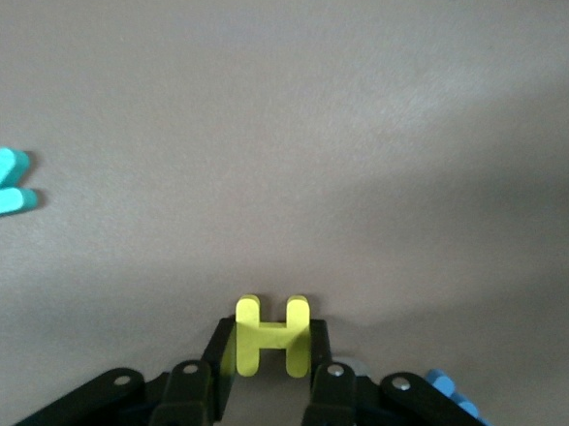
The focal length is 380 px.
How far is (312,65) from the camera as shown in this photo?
0.156m

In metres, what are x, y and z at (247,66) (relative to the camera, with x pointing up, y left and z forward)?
(0.061, 0.015, 0.156)

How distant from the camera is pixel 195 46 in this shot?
156 mm

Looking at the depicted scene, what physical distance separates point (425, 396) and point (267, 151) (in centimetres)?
10.4

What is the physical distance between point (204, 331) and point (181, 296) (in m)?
0.017

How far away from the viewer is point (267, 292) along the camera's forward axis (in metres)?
0.157

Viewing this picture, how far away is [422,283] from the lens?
15.7cm

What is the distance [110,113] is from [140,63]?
0.95 inches

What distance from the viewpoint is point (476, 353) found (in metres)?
0.157

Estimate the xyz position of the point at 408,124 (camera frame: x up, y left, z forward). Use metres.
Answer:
(0.037, -0.052, 0.156)

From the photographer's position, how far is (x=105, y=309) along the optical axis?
0.517 ft

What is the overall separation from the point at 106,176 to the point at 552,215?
18.9 centimetres

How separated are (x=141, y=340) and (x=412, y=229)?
122mm

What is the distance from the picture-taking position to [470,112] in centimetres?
15.6

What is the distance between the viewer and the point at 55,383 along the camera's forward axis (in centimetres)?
15.8

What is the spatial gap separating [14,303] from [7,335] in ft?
0.044

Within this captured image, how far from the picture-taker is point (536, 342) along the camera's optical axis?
157 millimetres

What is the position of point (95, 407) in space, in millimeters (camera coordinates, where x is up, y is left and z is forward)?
(-51, 49, 99)
